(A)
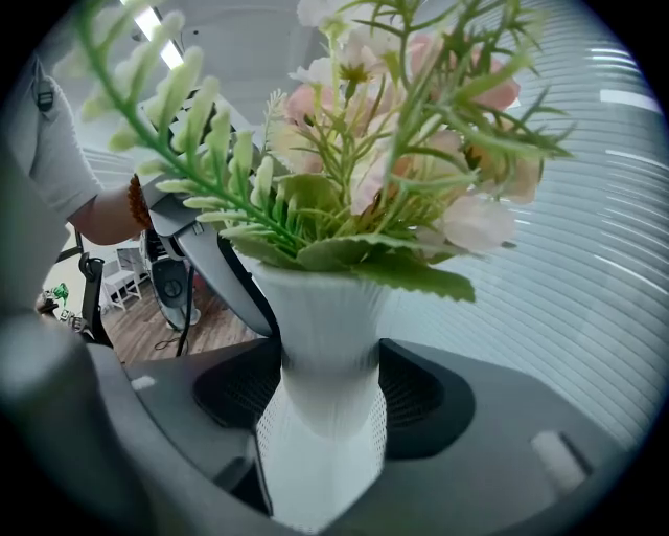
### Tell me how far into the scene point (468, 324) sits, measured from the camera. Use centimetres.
about 33.4 centimetres

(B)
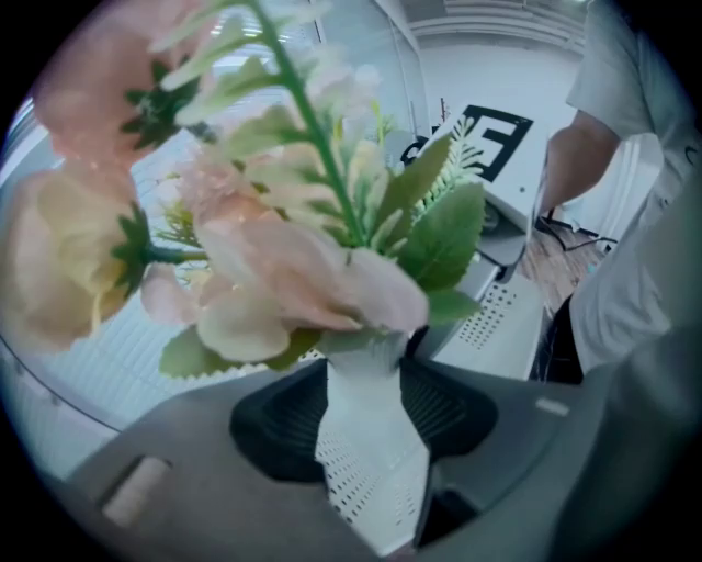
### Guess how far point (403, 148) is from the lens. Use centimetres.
about 102.0 centimetres

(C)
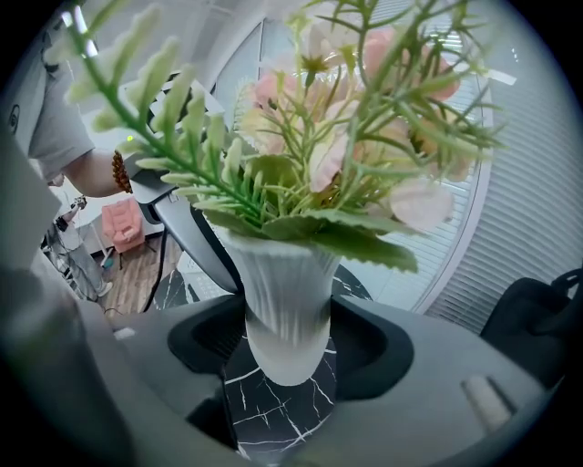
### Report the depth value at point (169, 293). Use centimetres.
about 41.4 centimetres

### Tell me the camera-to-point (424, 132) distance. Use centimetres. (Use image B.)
about 140.7 centimetres

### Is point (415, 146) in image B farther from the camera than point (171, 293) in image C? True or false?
true

